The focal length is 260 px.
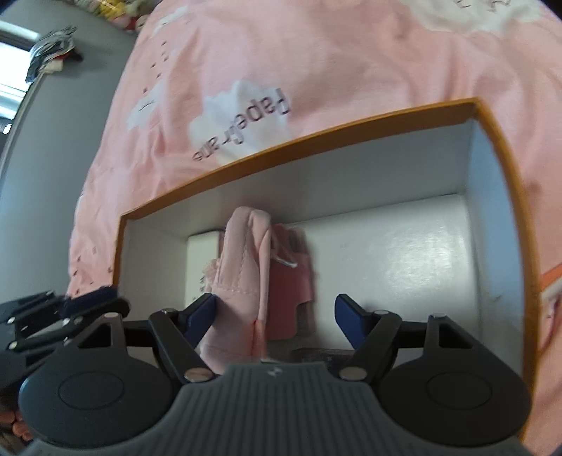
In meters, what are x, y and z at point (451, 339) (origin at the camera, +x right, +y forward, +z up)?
(0.057, 0.068, -0.034)

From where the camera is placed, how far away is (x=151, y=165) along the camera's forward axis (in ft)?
1.15

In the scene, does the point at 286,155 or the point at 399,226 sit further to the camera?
the point at 399,226

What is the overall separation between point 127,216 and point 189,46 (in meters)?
0.23

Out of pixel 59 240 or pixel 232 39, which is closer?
pixel 232 39

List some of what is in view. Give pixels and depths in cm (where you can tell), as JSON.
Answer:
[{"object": "pouch", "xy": [242, 280], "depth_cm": 14.5}, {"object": "bed", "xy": [158, 111]}]

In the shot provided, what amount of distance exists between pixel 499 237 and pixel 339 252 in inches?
5.45

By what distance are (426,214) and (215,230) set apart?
7.94 inches

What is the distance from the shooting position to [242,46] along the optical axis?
220 mm

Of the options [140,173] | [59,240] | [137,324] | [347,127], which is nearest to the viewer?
[137,324]

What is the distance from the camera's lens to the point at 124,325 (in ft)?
0.26

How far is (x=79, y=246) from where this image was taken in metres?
0.47

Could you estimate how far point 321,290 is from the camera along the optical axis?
227 mm

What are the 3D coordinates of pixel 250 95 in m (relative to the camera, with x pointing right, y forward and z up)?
(-0.026, 0.235, 0.139)

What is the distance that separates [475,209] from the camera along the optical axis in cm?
14.6

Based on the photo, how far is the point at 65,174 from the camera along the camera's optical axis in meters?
1.04

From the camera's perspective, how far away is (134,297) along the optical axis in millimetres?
228

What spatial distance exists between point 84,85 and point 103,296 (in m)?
1.64
